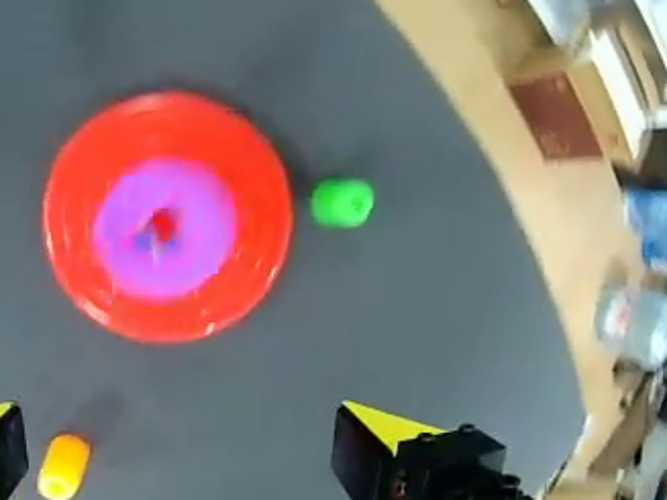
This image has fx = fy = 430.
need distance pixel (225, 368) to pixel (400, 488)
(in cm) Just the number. 25.1
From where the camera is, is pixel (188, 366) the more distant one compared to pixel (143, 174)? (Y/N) Y
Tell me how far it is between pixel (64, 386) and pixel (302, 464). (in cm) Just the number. 21.1
